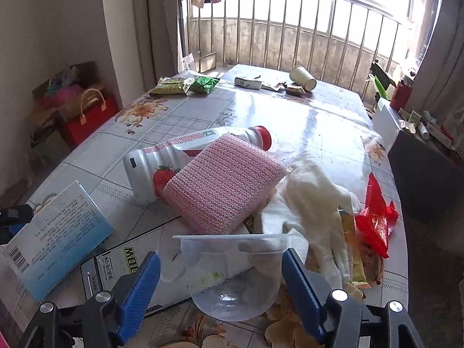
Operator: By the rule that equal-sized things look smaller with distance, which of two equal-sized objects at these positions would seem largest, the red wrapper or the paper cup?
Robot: The red wrapper
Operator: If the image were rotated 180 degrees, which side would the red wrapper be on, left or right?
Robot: Left
